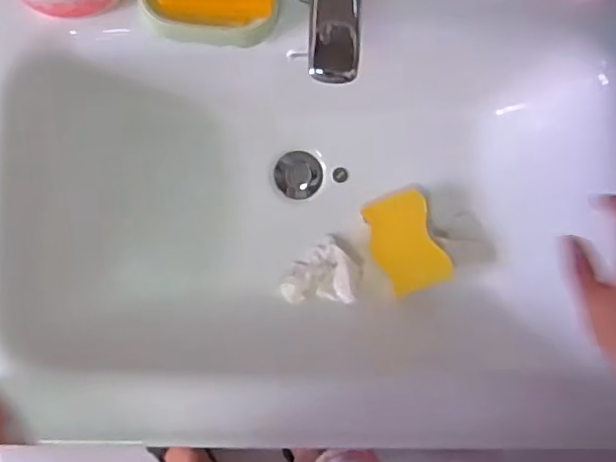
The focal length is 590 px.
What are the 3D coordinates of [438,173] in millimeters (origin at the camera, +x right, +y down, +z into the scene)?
(147, -68, 713)

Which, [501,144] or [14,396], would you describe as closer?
[14,396]

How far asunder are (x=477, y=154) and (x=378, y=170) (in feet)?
0.361

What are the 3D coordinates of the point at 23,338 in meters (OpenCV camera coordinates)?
(-0.263, 0.099, 0.515)

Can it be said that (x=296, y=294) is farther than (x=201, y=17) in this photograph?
Yes

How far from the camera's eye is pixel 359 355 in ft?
2.260

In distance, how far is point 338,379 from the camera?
0.689 meters

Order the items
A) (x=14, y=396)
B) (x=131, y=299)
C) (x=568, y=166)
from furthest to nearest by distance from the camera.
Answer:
(x=568, y=166)
(x=131, y=299)
(x=14, y=396)

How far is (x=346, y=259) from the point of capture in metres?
0.673

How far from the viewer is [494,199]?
0.711m

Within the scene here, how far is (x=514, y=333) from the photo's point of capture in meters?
0.619

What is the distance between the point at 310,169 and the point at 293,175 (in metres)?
0.022

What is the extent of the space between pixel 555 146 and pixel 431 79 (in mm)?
148

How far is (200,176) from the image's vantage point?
2.194ft

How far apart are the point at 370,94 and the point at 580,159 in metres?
0.228

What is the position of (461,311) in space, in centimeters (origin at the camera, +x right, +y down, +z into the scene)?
(15.6, 8.3, 65.4)

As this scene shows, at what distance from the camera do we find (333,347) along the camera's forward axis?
0.696 metres

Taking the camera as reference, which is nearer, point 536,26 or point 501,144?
point 536,26

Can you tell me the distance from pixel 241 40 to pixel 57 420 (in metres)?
0.394

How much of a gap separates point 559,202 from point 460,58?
190 millimetres

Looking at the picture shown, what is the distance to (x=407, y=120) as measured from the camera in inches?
27.36

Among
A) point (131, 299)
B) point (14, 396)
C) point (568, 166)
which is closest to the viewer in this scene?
point (14, 396)

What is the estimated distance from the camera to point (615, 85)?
0.626m
